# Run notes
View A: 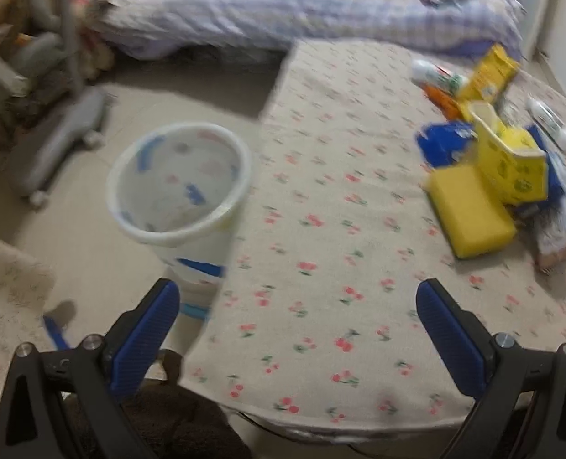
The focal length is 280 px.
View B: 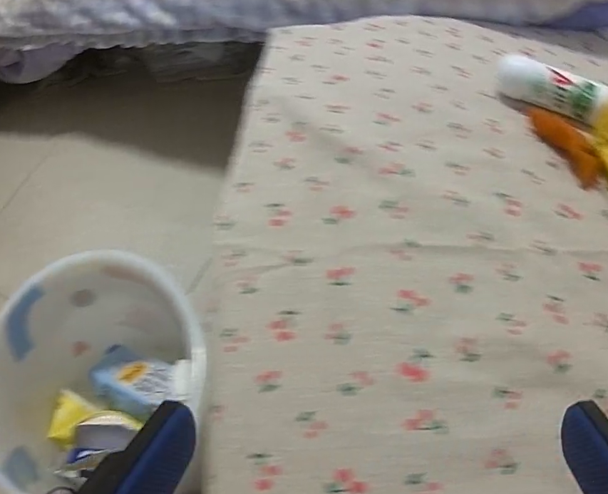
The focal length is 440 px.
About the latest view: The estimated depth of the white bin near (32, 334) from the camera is 29.5 centimeters.
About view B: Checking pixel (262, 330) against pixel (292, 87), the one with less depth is pixel (262, 330).
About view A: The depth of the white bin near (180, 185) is 44.4 centimeters.
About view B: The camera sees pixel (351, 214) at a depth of 26.8 centimeters.
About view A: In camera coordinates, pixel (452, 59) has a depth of 41.0 centimeters.
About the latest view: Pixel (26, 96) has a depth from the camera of 114.4 centimeters.
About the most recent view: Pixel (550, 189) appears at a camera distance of 25.9 centimeters.
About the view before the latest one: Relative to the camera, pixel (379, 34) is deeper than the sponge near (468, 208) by 24.2 centimeters.
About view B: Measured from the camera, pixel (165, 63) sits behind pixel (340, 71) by 56.6 centimeters.
